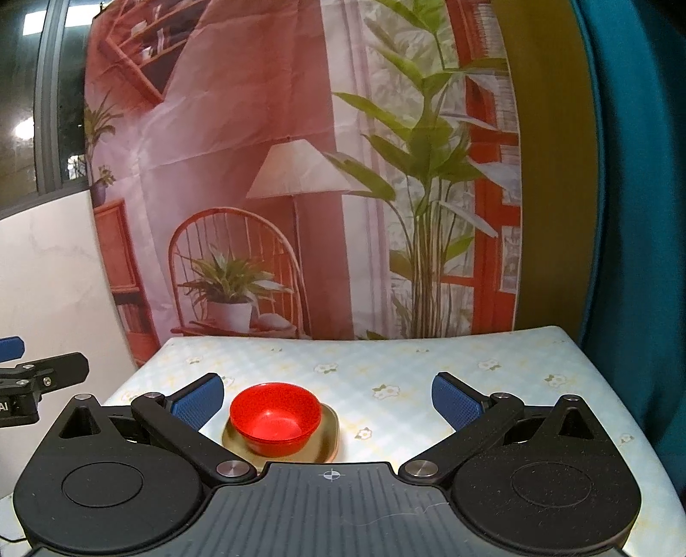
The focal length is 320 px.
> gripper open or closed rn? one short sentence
The gripper is open.
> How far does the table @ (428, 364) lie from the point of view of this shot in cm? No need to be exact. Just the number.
58
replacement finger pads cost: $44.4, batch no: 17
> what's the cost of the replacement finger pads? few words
$44.4
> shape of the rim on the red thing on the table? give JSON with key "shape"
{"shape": "round"}
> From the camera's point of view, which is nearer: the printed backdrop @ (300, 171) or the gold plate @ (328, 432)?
gold plate
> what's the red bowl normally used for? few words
holding food
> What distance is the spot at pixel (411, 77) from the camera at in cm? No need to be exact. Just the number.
53
